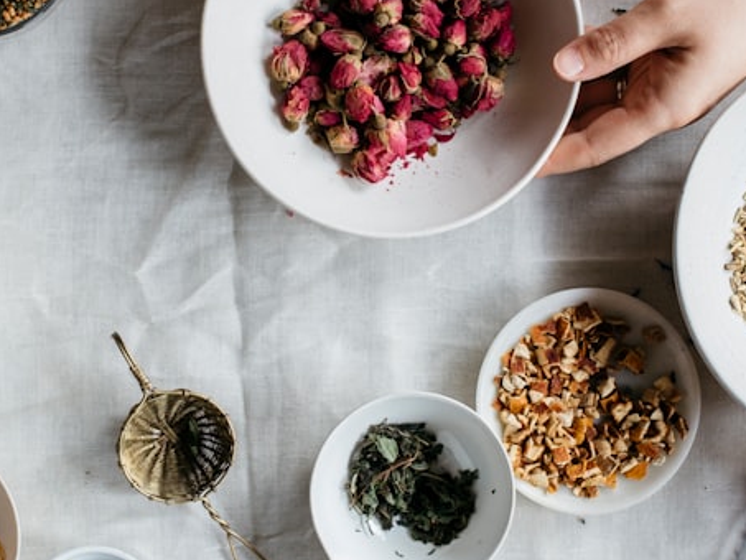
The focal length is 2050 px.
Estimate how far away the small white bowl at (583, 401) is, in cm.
89.0
